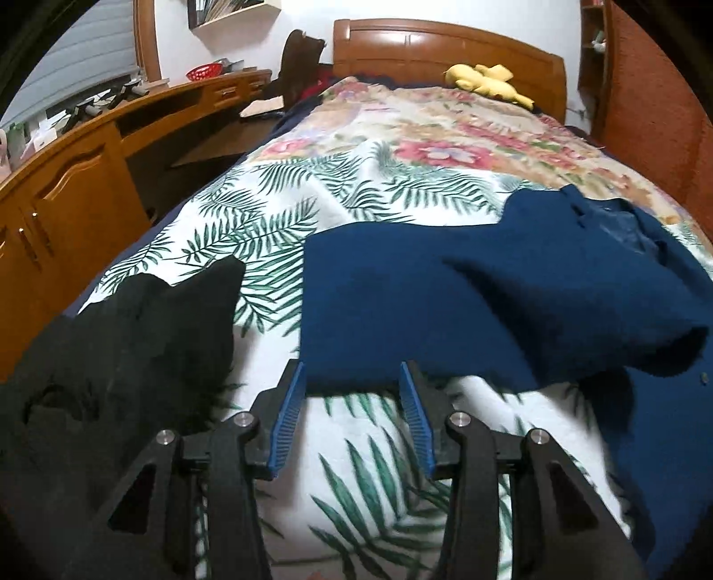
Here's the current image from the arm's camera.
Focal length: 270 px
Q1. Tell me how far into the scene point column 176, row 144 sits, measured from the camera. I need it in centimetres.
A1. 79.2 centimetres

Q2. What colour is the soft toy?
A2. The soft toy is yellow.

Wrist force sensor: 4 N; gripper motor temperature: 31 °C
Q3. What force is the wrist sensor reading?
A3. 4 N

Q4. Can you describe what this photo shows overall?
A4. A two-fingered gripper is held over a bed in a bedroom, with dark clothing spread out on the patterned bedding. Wooden furniture lines the left side, and there is a wooden headboard at the far end of the bed.

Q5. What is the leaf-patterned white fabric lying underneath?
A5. It is lying underneath the dark clothing spread on the bed.

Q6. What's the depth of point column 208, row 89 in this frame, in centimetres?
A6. 82.7 centimetres

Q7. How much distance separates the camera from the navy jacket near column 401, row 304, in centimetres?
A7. 15.1 centimetres

